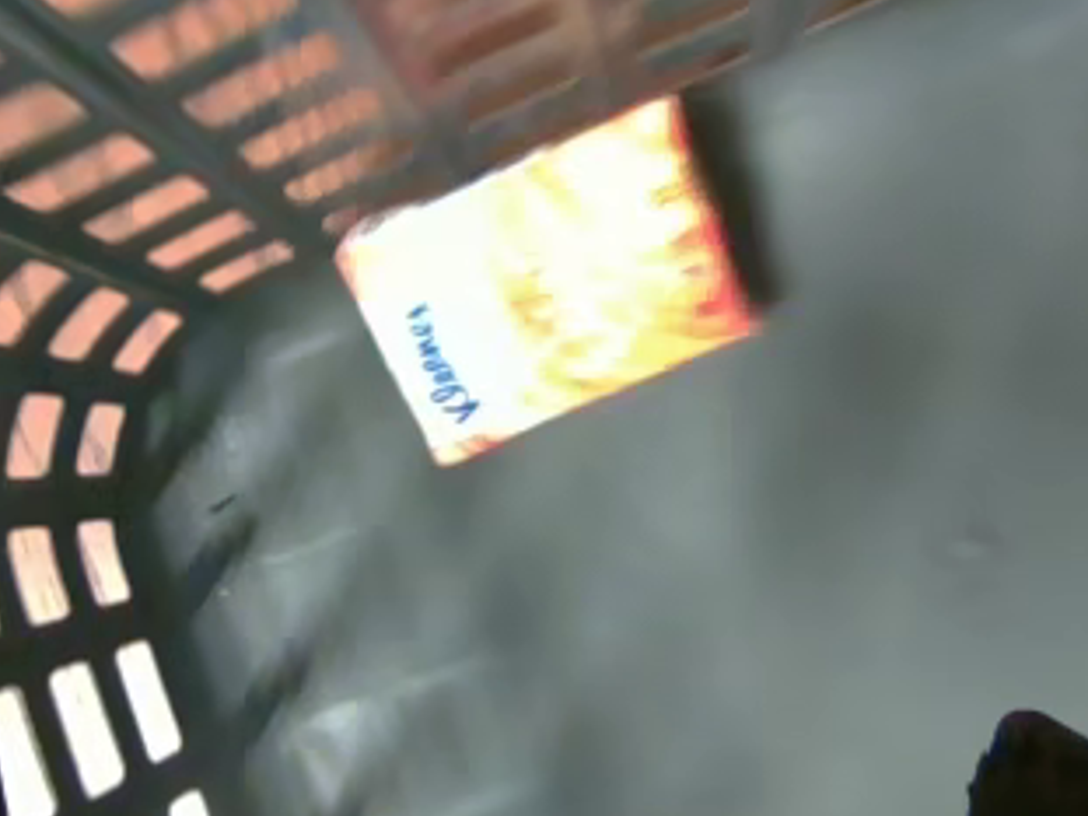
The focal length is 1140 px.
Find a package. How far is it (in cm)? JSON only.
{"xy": [550, 281], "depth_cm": 22.8}
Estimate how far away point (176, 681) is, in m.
0.256
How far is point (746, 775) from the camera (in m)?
0.244
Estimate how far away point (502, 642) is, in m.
0.254
